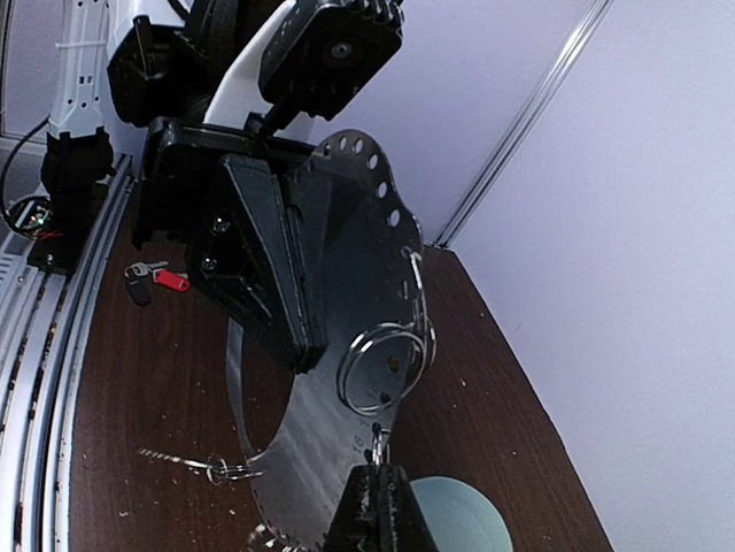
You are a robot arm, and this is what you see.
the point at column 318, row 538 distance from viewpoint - 12.1 centimetres.
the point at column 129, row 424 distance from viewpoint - 30.9 centimetres.
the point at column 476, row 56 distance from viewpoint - 64.8 centimetres.
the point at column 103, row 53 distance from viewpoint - 30.6 centimetres.
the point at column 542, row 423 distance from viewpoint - 59.7 centimetres.
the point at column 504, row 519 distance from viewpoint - 42.0 centimetres.
